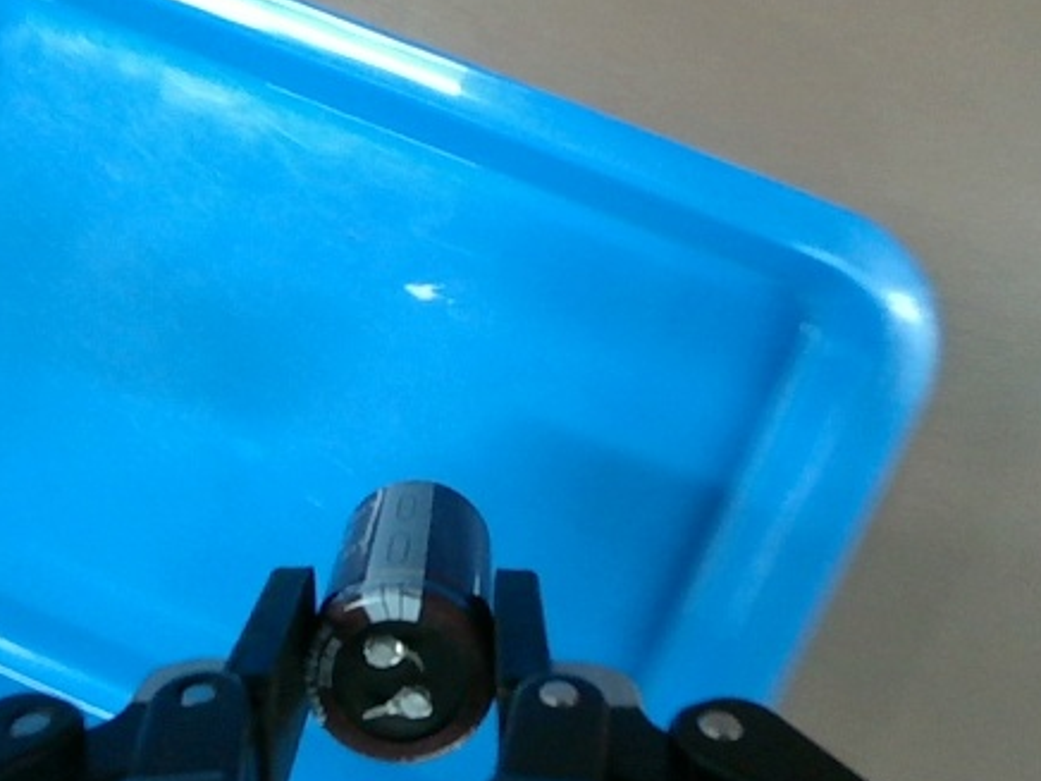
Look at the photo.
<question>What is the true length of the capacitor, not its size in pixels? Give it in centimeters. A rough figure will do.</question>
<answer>around 5 centimeters</answer>
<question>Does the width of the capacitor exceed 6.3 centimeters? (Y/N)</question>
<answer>N</answer>
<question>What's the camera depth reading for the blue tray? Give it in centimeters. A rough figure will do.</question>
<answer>Estimated at 28 centimeters.</answer>
